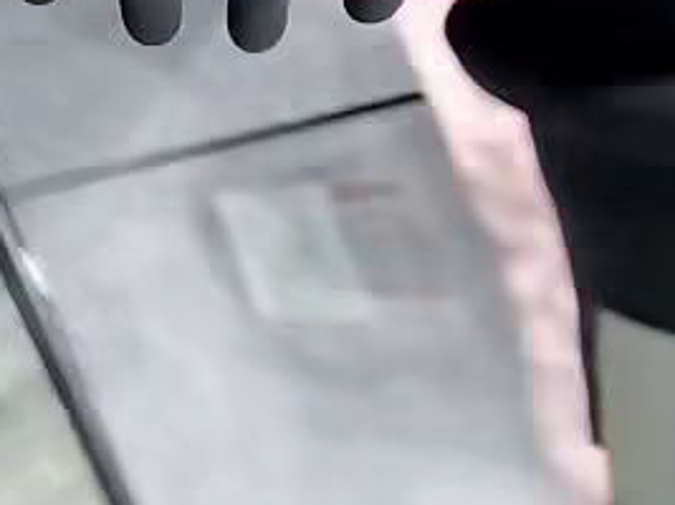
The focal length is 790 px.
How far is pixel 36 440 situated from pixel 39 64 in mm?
397

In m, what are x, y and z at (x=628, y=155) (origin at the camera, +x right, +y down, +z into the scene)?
(0.023, -0.008, 0.065)

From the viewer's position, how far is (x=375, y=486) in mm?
495

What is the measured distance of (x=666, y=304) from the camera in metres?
0.072

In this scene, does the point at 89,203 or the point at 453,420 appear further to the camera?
the point at 89,203

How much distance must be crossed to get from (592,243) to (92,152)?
0.509 m

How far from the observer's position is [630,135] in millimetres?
63

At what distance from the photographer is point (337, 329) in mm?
454

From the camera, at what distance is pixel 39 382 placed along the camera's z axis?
0.759 meters

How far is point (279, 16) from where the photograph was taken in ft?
0.575

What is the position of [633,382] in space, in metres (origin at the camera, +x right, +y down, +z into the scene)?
(0.027, 0.012, 0.080)

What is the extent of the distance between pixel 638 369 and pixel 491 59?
32mm

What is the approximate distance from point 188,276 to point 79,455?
1.212 ft

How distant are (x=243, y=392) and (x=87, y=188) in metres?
0.187

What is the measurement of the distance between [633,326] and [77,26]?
0.482 metres

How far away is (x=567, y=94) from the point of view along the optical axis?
0.064 metres

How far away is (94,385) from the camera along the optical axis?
27.36 inches

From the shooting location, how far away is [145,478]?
70.4 centimetres

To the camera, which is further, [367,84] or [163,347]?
[163,347]

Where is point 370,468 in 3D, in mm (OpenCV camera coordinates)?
(17, 128, 491)
